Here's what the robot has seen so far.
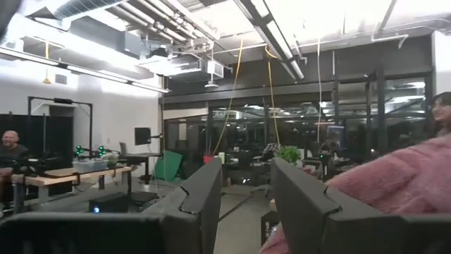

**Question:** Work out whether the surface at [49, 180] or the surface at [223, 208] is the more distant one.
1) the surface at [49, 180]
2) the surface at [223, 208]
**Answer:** 2) the surface at [223, 208]

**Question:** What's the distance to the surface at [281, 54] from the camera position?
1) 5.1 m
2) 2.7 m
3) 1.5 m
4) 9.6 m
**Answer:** 2) 2.7 m

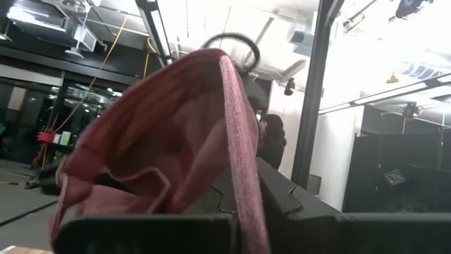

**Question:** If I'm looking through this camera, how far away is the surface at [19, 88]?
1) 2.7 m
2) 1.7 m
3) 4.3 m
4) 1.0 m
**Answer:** 3) 4.3 m

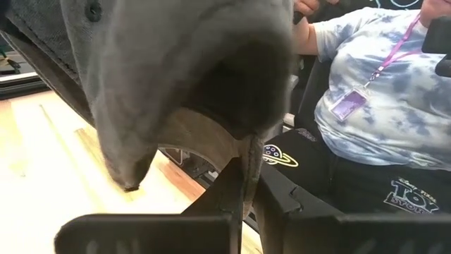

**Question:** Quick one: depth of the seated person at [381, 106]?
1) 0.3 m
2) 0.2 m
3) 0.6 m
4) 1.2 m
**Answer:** 3) 0.6 m

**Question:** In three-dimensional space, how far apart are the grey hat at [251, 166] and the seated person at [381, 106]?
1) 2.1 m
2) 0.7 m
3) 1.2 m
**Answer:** 2) 0.7 m

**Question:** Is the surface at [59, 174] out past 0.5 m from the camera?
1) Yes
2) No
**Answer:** 2) No

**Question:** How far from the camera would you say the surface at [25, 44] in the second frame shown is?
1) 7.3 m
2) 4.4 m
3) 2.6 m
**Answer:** 2) 4.4 m

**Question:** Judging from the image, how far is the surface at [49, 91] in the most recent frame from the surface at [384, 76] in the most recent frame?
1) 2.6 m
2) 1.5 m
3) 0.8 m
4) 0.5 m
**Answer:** 3) 0.8 m

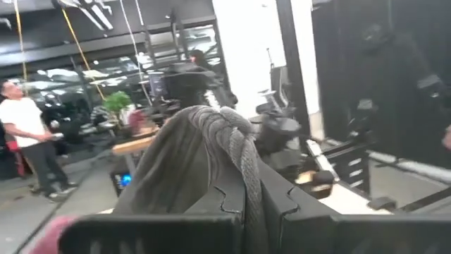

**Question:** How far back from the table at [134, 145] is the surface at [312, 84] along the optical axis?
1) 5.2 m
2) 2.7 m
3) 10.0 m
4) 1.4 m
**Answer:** 4) 1.4 m

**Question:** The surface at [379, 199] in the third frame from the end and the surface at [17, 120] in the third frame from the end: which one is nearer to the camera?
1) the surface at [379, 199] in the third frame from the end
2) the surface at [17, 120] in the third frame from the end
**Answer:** 1) the surface at [379, 199] in the third frame from the end

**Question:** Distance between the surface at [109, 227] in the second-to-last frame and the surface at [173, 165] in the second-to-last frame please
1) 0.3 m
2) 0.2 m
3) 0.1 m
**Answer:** 1) 0.3 m

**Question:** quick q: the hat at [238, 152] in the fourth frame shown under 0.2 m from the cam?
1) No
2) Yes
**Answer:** 2) Yes

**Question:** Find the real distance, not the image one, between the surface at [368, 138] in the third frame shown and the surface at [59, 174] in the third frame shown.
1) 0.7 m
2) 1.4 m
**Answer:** 1) 0.7 m

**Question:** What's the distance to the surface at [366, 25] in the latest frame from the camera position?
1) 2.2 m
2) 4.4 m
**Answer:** 1) 2.2 m

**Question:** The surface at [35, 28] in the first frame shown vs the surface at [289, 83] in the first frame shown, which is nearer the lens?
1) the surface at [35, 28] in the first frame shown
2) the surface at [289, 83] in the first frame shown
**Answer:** 1) the surface at [35, 28] in the first frame shown

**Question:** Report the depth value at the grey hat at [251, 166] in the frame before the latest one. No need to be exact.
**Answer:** 0.1 m

